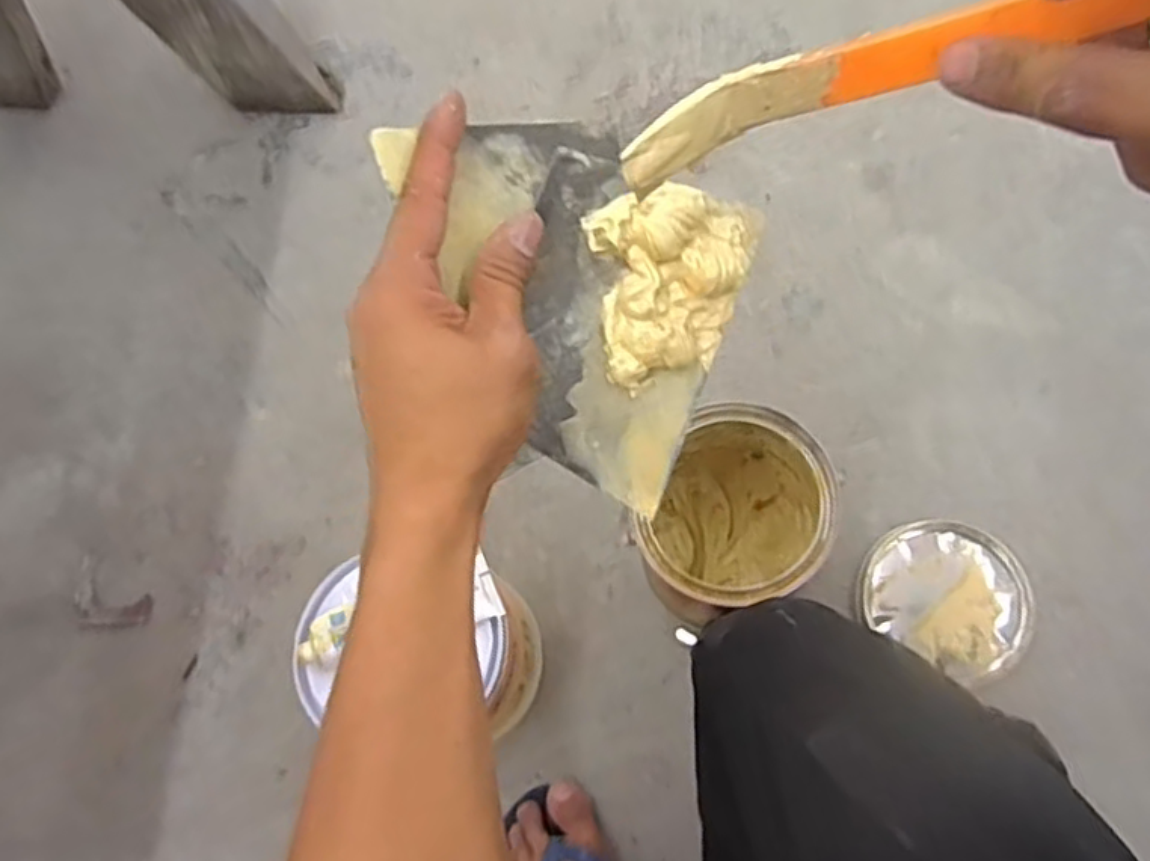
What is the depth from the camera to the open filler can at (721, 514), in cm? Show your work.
Opposite edges: (705, 405), (704, 624)
Physical size across the line of sight ≈ 18.6 cm
Size in pixels = √((705 − 704)² + (624 − 405)²) = 219 px
Focal length ≈ 910 px
Distance from the camera = focal length × physical size / size in pixels = 910 × 18.6 / 219 = 77.3 cm
